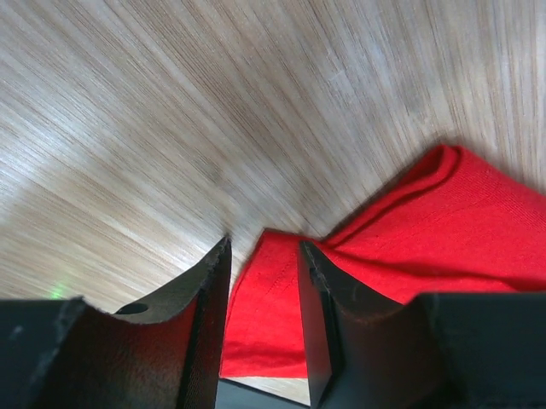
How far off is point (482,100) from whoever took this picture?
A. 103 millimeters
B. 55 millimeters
A
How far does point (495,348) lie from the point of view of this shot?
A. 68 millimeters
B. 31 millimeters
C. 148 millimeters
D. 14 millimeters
B
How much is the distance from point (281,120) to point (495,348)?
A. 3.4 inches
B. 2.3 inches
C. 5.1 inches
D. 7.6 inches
A
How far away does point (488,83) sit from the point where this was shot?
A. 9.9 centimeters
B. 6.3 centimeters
A
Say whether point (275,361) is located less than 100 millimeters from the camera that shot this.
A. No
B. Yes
A
